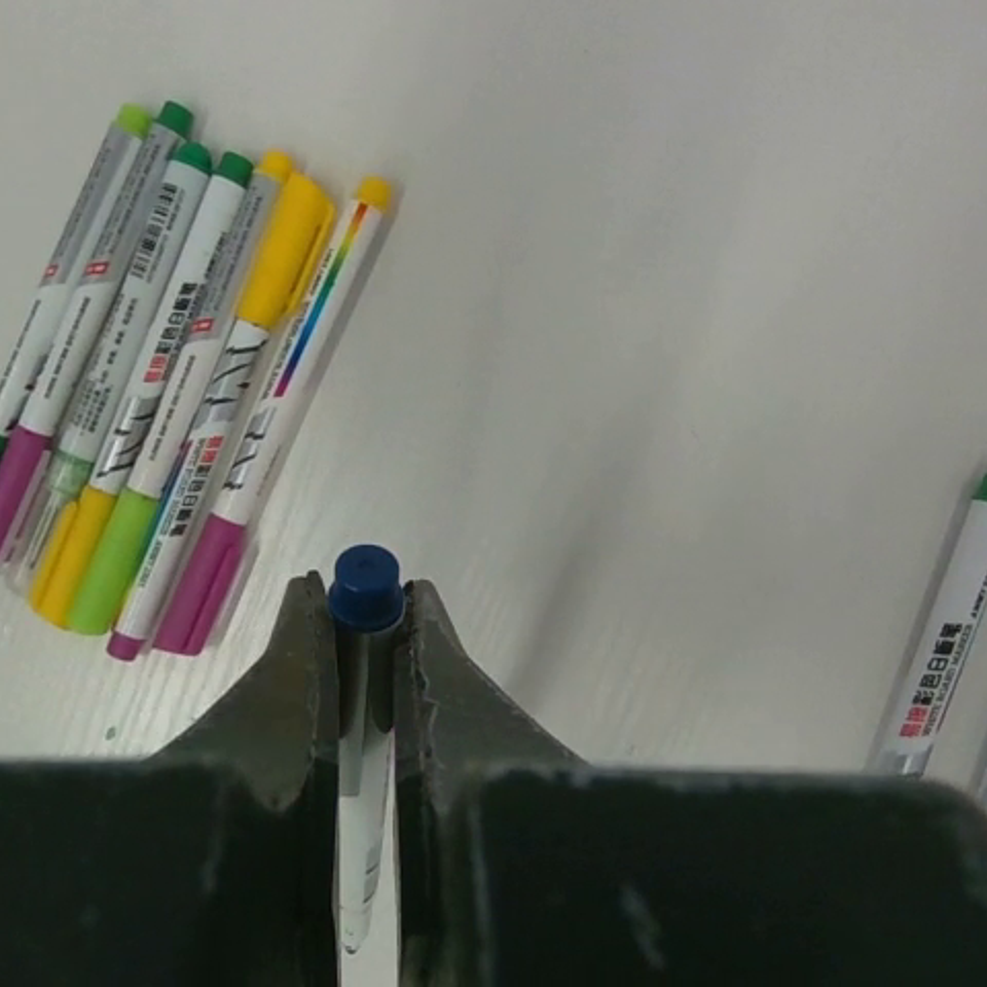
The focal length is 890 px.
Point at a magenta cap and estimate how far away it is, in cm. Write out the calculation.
Location: (214, 564)
Edges: (175, 653), (232, 523)
Size in the image = sqrt((232 - 175)^2 + (653 - 523)^2) = 142 px
Actual size ≈ 3.9 cm
Depth = focal length * actual size / size in the image = 890 * 3.9 / 142 = 24.4 cm
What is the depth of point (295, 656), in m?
0.106
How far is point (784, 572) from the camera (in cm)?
22.7
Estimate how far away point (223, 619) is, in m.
0.251
